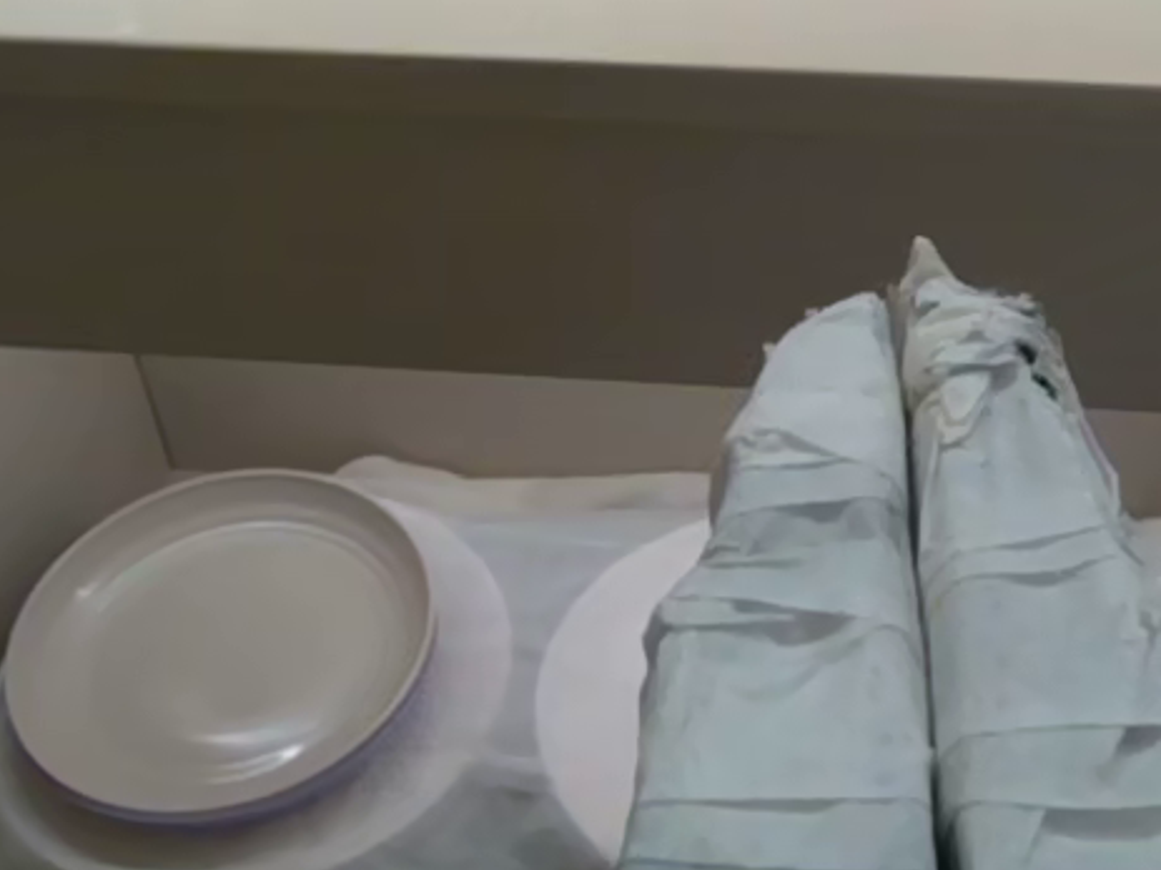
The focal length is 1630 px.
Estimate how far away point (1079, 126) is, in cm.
35.3
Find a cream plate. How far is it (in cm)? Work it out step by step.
Position in the image: (229, 620)
Edge pixels: (58, 783), (380, 507)
Size in pixels = √((380 - 58)² + (783 - 507)²) = 424 px
True size ≈ 18.6 cm
Depth = focal length × true size / size in pixels = 1630 × 18.6 / 424 = 71.5 cm
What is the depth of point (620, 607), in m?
0.778
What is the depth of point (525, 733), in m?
0.728
